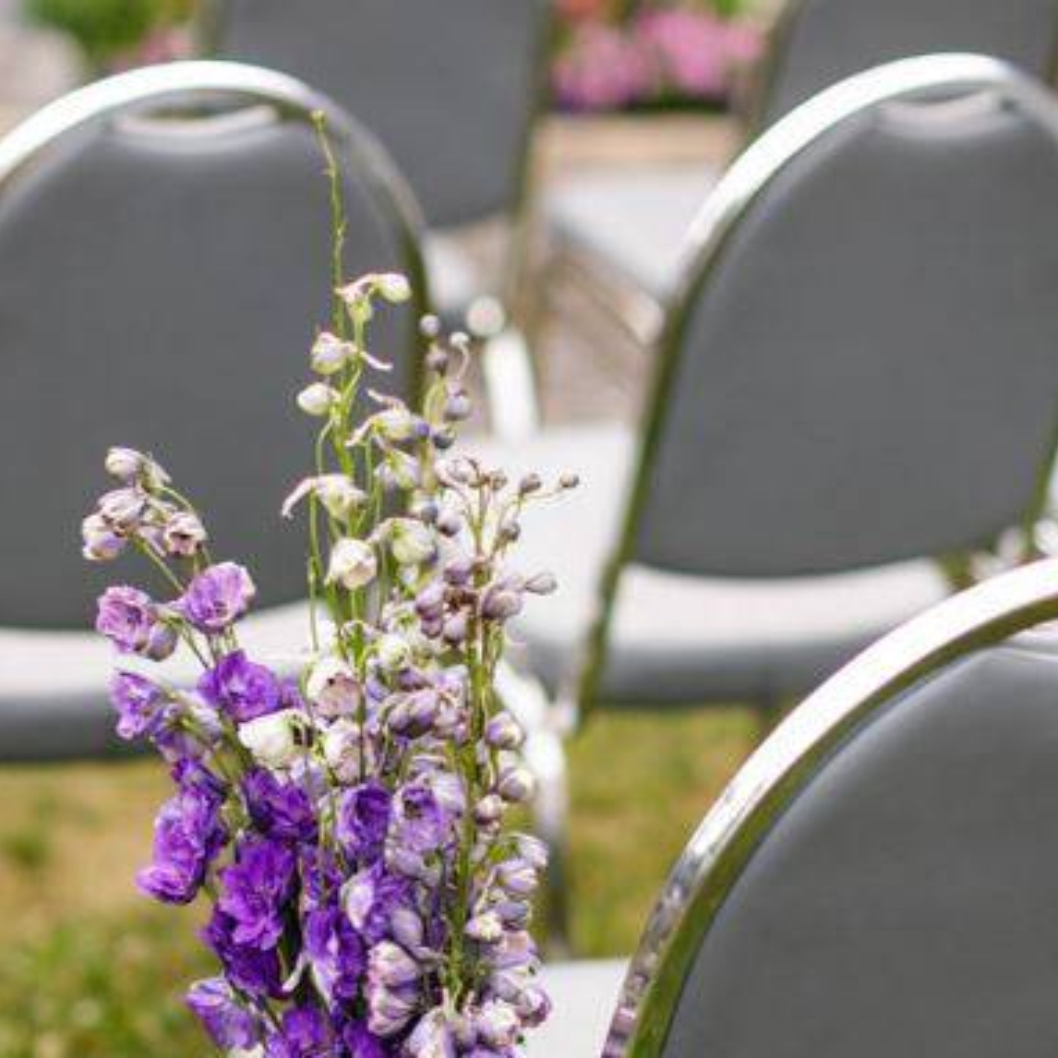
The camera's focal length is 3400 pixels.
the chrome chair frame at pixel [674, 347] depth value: 2.99 meters
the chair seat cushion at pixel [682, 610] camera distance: 3.32 meters
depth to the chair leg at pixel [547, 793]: 3.17 meters
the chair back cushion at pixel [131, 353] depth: 2.96 meters
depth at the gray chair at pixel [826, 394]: 3.06 meters
